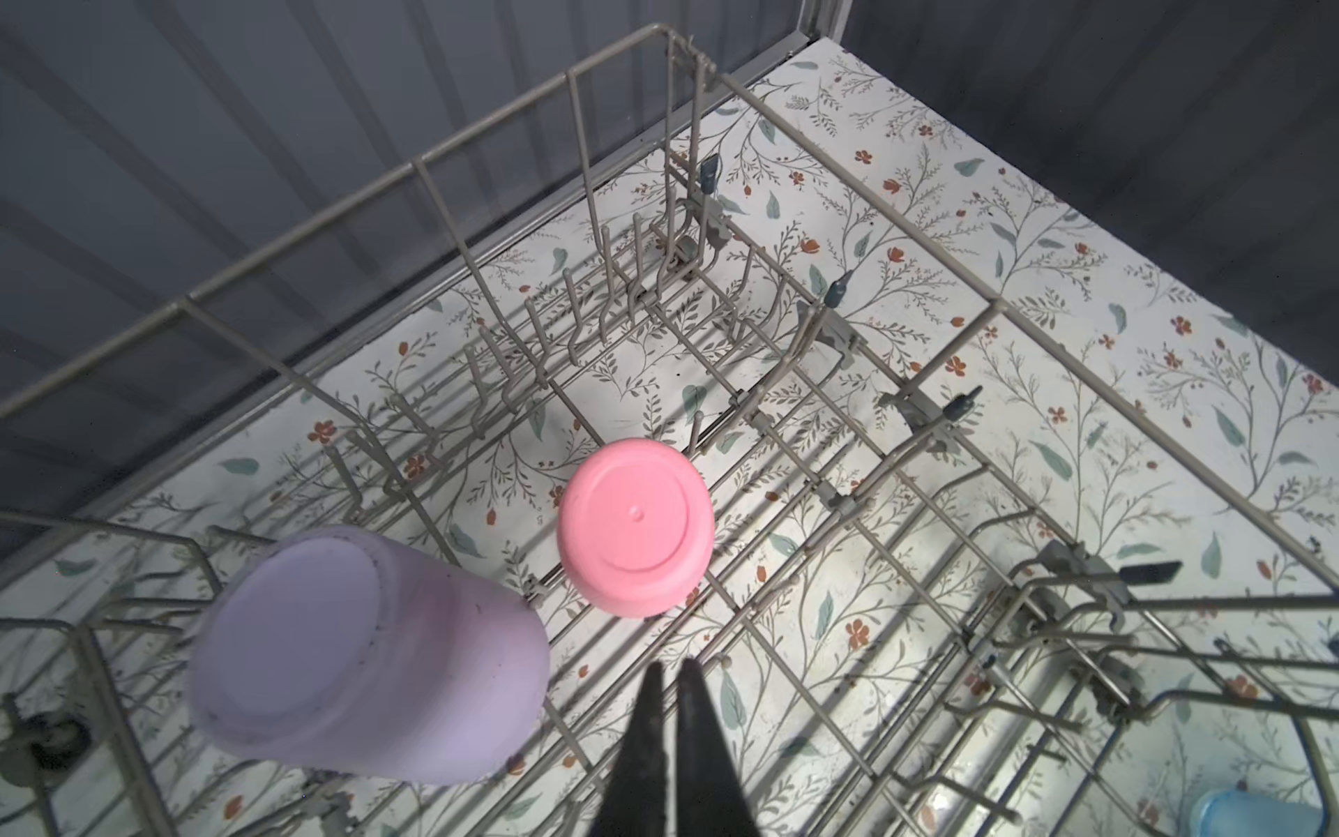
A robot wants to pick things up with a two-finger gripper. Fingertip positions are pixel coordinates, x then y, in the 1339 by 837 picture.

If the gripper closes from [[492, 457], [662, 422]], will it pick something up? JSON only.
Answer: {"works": false, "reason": "slips"}

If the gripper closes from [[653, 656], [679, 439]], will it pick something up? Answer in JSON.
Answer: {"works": true}

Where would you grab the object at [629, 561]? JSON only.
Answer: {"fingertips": [[543, 568], [727, 504]]}

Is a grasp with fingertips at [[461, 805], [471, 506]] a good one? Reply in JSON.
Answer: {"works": false, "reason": "slips"}

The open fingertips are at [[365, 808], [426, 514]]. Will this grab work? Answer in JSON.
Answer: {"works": true}

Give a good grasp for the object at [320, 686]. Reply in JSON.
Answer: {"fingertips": [[271, 775], [479, 573]]}

